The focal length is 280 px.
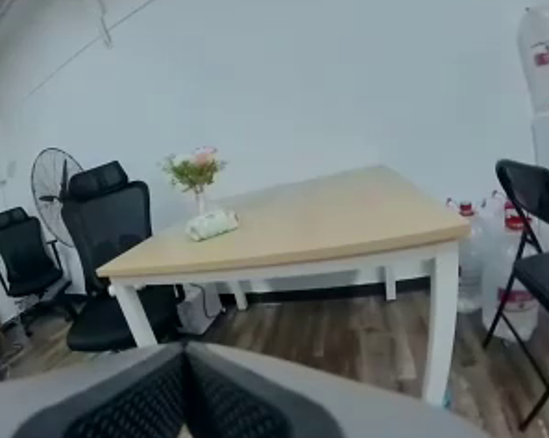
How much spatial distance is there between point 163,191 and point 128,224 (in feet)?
1.43

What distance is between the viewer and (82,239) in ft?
4.11

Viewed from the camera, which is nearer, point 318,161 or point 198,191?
point 198,191

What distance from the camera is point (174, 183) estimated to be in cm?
104.3

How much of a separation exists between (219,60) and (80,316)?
1562mm

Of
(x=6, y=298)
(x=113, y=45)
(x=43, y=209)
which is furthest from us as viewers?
(x=6, y=298)

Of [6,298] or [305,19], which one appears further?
[6,298]

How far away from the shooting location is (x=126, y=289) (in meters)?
0.81

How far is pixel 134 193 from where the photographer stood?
1.38m

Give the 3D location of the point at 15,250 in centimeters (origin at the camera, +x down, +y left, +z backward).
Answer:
(32.8, 238.9, -188.1)

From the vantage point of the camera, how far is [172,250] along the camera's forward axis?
82.6 centimetres

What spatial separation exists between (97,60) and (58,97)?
517mm

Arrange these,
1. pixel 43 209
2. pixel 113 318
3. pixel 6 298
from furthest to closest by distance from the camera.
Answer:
pixel 6 298 > pixel 43 209 > pixel 113 318

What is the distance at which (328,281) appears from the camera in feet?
5.59

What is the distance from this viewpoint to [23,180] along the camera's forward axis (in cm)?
196.8

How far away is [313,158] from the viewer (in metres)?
1.51

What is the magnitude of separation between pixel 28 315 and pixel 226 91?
2.69m

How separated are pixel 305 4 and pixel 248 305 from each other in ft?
5.93

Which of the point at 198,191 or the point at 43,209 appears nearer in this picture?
the point at 198,191

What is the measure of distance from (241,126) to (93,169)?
34.57 inches

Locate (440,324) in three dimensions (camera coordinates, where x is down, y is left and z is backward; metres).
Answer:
(0.241, -0.398, -0.627)

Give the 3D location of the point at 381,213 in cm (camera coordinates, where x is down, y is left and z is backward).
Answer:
(-1.3, -27.4, -72.4)

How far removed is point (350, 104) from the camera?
1.39m
